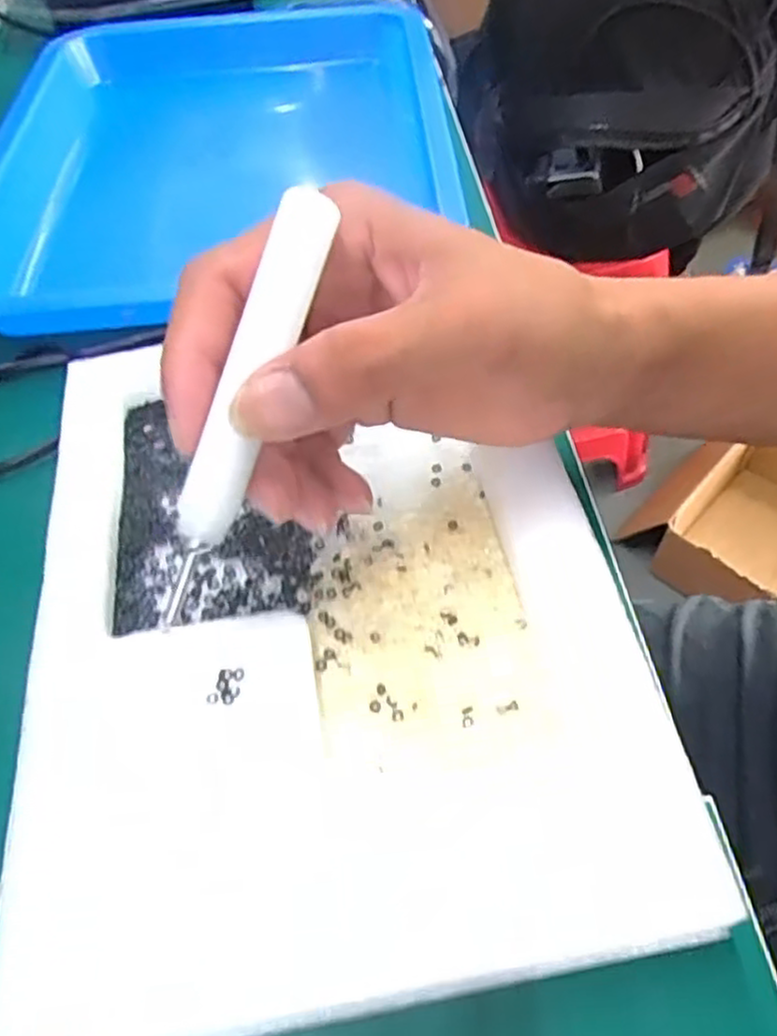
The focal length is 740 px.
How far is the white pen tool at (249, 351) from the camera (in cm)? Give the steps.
Edge pixels: (316, 187), (167, 626)
Physical size across the line of sight ≈ 11.9 cm
Size in the image = √((316 - 167)² + (626 - 187)²) = 464 px
Depth = focal length × physical size / size in the image = 740 × 11.9 / 464 = 19.0 cm
